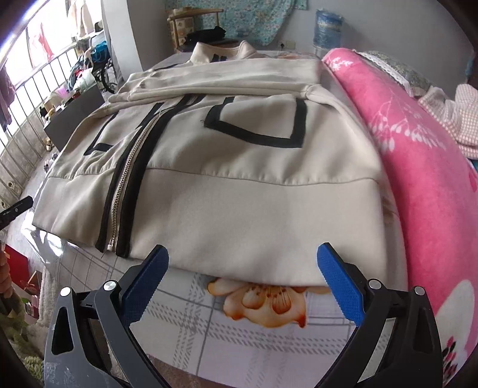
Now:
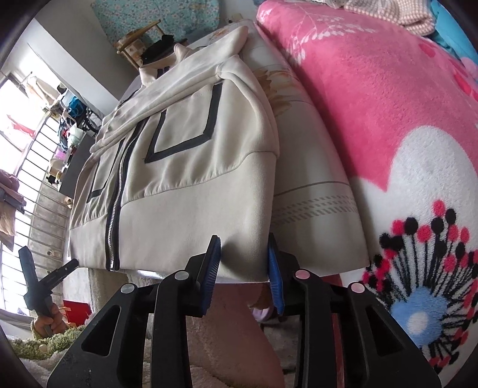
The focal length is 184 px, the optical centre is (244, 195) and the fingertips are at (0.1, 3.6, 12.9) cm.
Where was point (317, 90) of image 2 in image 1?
[402, 196]
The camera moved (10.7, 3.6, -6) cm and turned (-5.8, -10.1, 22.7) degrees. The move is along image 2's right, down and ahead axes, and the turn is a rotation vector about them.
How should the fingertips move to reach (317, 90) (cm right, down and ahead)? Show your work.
Match in image 1: (402, 196)
Lens distortion: too large to triangulate
Estimated depth ≈ 18.8 cm
Right of the camera ≈ 9.2 cm
Down from the camera ≈ -13.1 cm
Offset = (right, down, depth) − fingertips = (9.2, -13.1, 18.8) − (0.1, 3.6, 12.9) = (9.1, -16.7, 5.9) cm
Between the fingers? no
